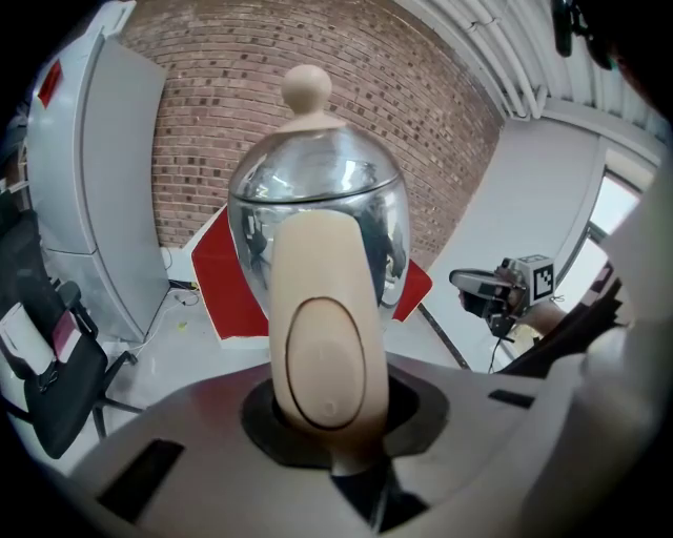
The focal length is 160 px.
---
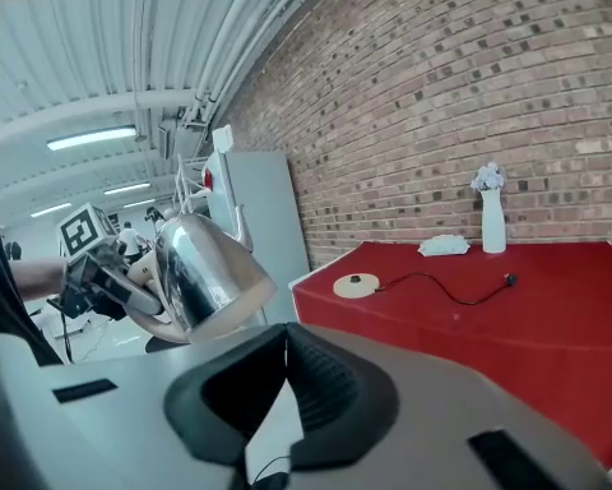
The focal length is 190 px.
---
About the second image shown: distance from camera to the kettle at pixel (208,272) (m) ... 0.23
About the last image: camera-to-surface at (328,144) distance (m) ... 1.17
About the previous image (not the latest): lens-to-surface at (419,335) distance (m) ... 1.48
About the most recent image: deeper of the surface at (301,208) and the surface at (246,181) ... surface at (301,208)
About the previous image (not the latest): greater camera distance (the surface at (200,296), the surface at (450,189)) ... surface at (450,189)
